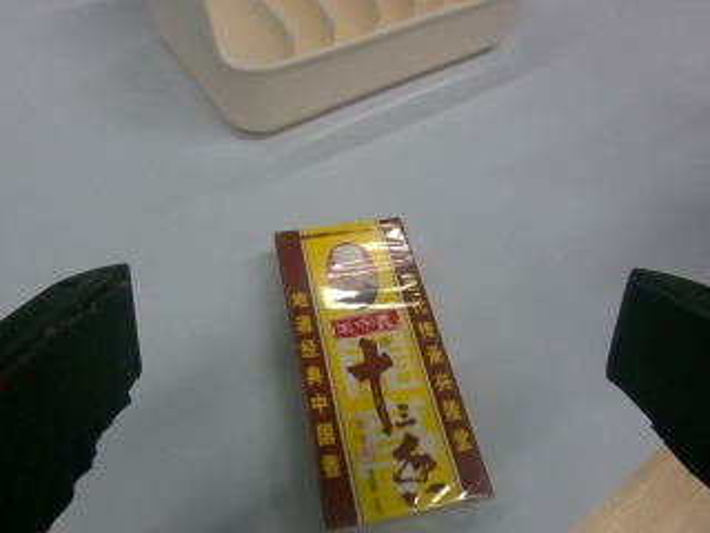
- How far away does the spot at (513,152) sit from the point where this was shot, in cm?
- 29.4 cm
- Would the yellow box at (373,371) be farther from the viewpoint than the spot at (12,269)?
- no
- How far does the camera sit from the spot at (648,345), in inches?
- 3.2 in
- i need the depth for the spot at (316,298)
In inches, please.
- 7.8 in
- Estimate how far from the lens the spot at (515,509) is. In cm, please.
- 18.8 cm
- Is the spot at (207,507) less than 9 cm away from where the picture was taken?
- no
